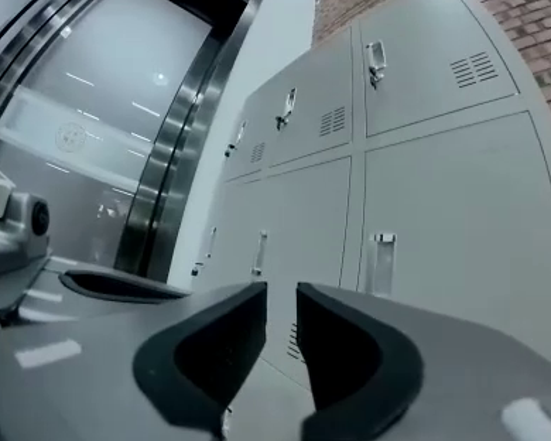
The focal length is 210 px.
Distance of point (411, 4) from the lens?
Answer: 28.3 centimeters
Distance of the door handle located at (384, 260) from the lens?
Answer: 28.4 centimeters
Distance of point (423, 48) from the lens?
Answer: 26.8 centimeters
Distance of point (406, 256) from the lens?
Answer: 26.2 centimeters
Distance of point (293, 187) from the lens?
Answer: 47.6 centimeters
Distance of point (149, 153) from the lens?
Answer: 84.0 centimeters
